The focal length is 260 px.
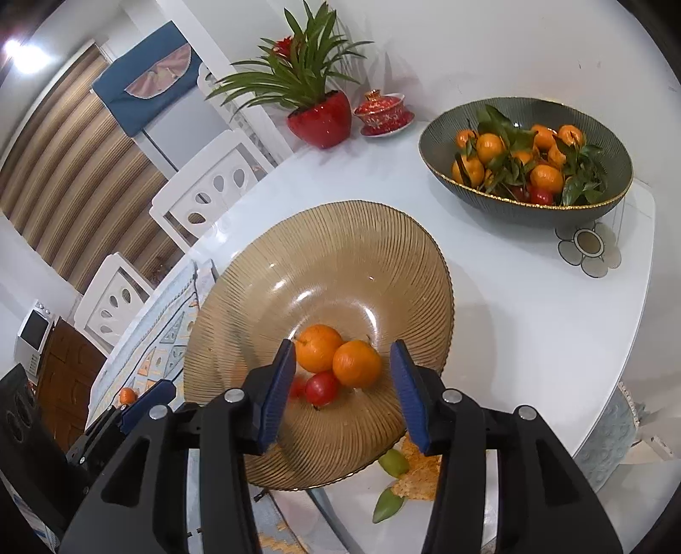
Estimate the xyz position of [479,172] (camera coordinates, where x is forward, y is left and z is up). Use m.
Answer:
(0.246, -0.154, 0.121)

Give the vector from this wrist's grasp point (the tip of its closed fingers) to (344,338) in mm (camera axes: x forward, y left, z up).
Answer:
(122, -2, -18)

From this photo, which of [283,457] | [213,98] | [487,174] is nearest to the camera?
[283,457]

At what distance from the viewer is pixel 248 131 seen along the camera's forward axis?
2.492 feet

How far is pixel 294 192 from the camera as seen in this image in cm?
49.7

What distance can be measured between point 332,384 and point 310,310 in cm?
10.0

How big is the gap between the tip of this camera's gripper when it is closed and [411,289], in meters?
0.108

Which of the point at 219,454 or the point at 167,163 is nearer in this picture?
the point at 219,454

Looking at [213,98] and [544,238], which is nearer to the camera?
[544,238]

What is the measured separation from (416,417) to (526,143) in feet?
1.070

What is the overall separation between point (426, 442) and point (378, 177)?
0.404m

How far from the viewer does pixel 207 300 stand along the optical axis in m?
0.280

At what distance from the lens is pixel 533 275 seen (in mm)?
199

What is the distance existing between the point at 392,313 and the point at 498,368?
10.7 cm

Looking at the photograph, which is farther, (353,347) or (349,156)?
(349,156)

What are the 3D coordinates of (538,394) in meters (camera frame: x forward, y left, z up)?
(0.144, -0.150, -0.086)

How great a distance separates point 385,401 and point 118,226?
2.024 meters

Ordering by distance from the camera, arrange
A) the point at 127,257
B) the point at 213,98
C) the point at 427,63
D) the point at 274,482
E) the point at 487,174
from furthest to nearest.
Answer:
the point at 127,257 > the point at 213,98 > the point at 427,63 > the point at 487,174 > the point at 274,482

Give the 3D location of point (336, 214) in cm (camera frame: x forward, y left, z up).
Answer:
(27.2, 0.6, 7.1)

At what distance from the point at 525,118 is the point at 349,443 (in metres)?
0.457

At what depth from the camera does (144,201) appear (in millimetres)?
1374

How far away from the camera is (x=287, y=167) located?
0.614 metres

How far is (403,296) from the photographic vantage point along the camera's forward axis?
8.89 inches

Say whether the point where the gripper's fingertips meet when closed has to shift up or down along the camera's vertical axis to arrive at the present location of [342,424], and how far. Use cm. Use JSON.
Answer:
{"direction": "down", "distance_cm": 8.1}

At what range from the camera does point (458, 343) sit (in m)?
0.203

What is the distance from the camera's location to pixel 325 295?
288mm

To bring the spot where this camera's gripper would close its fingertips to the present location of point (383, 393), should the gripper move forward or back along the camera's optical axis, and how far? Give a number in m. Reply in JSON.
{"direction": "forward", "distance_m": 0.066}
